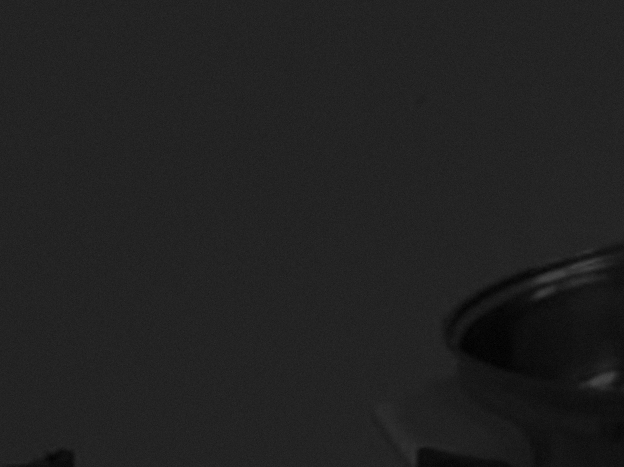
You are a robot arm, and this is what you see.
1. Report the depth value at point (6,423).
Point (6,423) sits 65.1cm from the camera.
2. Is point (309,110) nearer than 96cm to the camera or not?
Yes.
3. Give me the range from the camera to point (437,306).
The distance between the lens and point (437,306) is 67.6cm.
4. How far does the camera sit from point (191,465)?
Relative to the camera, point (191,465) sits at a depth of 67.1cm.
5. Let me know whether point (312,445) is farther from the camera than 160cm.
No.
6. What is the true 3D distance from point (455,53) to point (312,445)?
Between point (455,53) and point (312,445), the distance is 31.8cm.
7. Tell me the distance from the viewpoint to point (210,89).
The image puts point (210,89) at a depth of 64.0cm.
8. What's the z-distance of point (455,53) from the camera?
The estimated depth of point (455,53) from the camera is 65.6cm.
